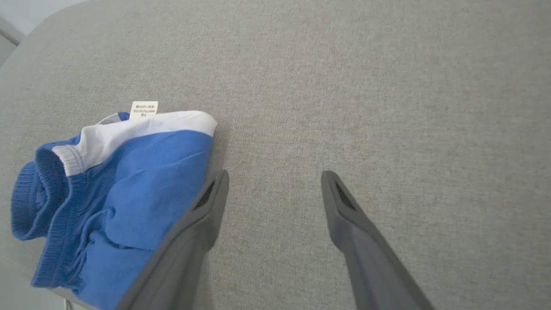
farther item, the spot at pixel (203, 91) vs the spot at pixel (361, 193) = the spot at pixel (203, 91)
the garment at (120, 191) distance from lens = 186 mm
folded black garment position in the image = folded black garment not visible
